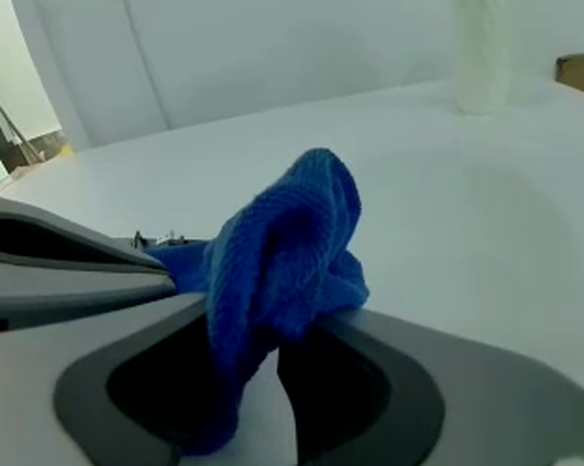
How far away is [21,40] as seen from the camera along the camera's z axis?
71.4 centimetres

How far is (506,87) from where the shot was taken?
26.5 cm

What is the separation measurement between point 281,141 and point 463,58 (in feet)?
0.802

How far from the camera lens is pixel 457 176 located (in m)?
0.222

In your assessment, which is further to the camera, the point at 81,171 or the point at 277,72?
the point at 277,72

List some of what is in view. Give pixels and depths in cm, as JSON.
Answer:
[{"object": "blue cloth", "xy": [279, 234], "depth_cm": 8.5}]

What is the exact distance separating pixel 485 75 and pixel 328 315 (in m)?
0.327

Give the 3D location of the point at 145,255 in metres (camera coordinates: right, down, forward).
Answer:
(-0.069, 0.013, 0.128)

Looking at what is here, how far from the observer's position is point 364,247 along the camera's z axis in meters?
0.191

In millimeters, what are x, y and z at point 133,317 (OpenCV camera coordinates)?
(-47, 28, 81)

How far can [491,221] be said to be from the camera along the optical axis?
0.179 metres

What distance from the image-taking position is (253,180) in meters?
0.289

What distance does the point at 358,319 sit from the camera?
0.305ft

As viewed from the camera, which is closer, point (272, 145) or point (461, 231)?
point (461, 231)

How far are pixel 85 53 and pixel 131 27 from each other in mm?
171

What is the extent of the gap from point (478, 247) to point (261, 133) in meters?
0.317

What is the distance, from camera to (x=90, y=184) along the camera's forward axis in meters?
0.388

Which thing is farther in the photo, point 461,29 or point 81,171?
point 81,171
